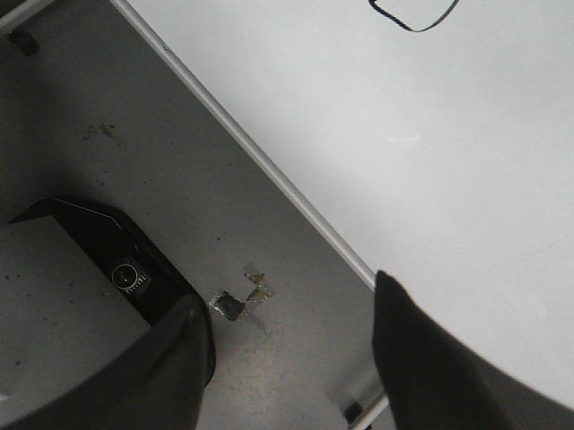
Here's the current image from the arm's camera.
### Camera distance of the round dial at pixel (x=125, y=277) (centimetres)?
87.8 centimetres

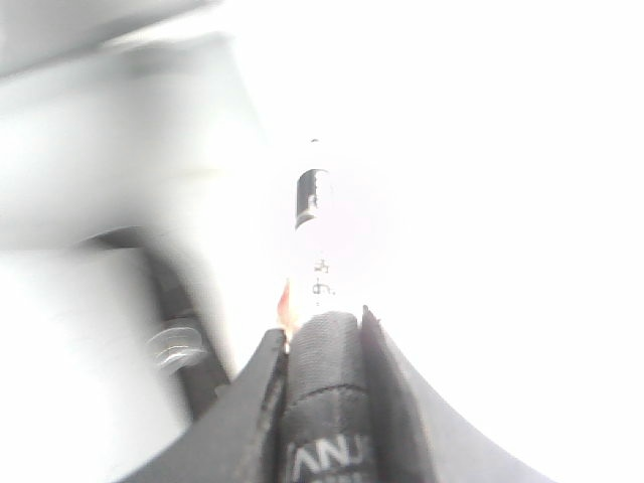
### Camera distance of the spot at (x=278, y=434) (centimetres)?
7.7 centimetres

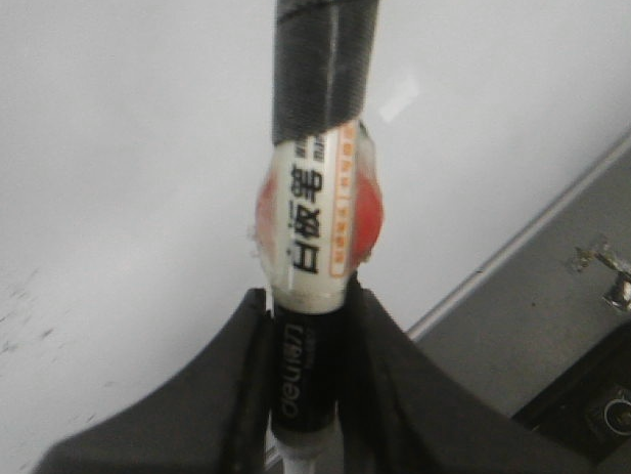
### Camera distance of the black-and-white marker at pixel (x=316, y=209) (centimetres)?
9.4 centimetres

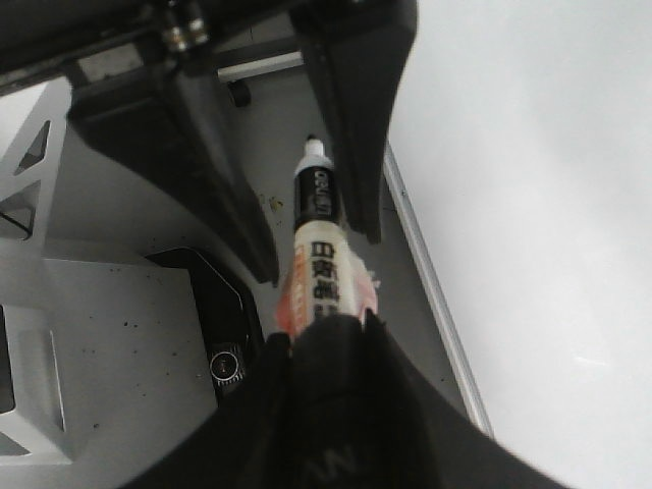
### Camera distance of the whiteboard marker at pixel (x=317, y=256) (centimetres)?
13.5 centimetres

